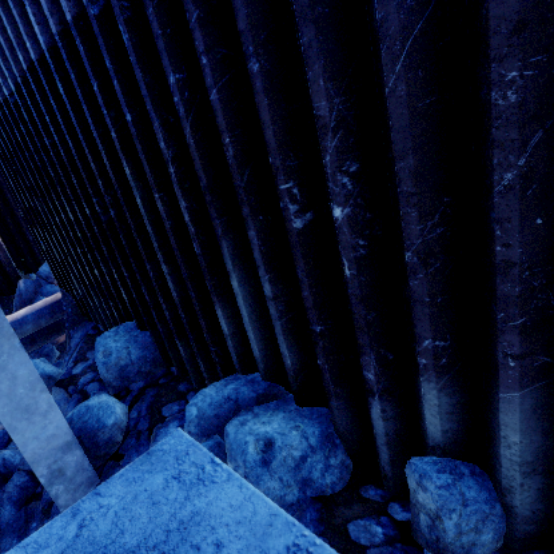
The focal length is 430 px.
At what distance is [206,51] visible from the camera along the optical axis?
3155mm

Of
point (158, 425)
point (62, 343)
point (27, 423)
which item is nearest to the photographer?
point (27, 423)

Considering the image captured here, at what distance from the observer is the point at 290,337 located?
402 cm

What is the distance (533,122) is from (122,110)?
3980 mm

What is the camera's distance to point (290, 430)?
4.01m

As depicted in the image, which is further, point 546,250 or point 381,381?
point 381,381

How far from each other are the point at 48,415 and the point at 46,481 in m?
0.89

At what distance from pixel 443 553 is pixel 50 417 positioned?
177 inches

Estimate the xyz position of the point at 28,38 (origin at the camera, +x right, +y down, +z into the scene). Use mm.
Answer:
(-3109, -2957, 5328)

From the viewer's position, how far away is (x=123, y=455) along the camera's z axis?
562cm

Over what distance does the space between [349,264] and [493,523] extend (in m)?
2.02

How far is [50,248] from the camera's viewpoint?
9752 mm

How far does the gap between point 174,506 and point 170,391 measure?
5948 millimetres

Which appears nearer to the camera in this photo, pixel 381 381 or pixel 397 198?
pixel 397 198

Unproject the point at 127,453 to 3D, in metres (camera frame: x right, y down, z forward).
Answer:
(-2.10, 2.48, 5.63)

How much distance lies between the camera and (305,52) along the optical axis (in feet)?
8.45

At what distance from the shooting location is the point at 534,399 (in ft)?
8.24

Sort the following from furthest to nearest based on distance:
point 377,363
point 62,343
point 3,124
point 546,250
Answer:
point 62,343, point 3,124, point 377,363, point 546,250

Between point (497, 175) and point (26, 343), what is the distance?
1257cm

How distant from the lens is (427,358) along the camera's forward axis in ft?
9.42

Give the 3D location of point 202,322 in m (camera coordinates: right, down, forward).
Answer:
(-0.94, 0.58, 5.22)

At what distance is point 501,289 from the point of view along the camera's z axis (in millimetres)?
2327

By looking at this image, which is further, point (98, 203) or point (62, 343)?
point (62, 343)
